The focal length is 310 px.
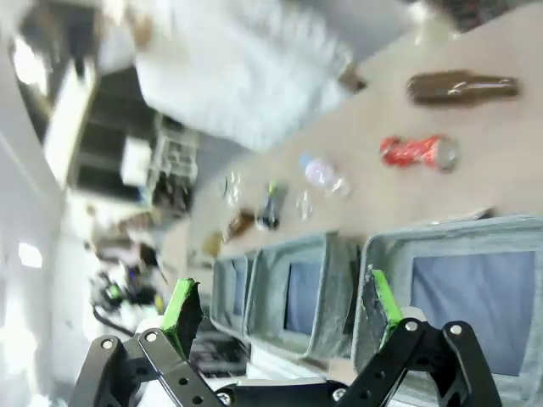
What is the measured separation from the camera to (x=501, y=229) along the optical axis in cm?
30.8

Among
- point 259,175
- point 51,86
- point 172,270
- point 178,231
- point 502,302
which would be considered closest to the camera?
point 502,302

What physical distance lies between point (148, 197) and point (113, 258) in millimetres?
1216

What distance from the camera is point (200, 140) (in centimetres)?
509.1

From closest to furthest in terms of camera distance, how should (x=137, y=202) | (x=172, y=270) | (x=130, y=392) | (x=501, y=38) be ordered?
(x=130, y=392)
(x=501, y=38)
(x=172, y=270)
(x=137, y=202)

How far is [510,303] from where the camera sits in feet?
0.957

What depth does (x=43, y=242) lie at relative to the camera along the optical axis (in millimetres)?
3464

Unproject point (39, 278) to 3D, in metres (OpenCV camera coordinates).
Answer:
(-3.120, 0.934, 3.260)

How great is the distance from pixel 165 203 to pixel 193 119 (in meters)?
4.398

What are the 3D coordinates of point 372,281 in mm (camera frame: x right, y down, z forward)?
(45, 32, 130)

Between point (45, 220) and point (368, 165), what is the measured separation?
4.471m

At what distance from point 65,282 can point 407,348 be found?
512.1 centimetres

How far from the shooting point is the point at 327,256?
1.649 ft

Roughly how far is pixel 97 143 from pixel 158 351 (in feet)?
17.059

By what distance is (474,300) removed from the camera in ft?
1.110

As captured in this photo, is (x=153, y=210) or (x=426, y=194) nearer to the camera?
(x=426, y=194)

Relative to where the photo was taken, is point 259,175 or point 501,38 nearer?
point 501,38

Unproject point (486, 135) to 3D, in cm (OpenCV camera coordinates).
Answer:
(30.9, -10.6, 36.3)

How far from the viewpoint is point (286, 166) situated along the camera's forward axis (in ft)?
2.826

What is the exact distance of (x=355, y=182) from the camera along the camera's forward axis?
0.603m

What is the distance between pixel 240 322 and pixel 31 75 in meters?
3.754

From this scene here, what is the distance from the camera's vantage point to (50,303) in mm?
3608

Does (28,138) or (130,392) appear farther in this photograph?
(28,138)
